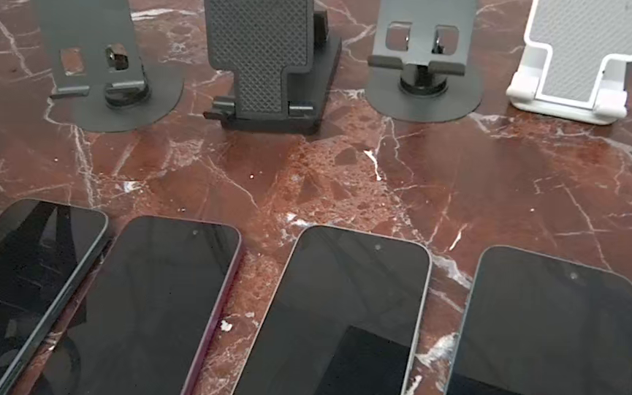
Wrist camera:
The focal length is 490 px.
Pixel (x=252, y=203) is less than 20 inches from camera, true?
yes
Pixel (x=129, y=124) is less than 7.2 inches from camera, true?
no
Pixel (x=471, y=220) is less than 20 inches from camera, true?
yes
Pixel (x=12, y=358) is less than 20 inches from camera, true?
yes
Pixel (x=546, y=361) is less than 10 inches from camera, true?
yes
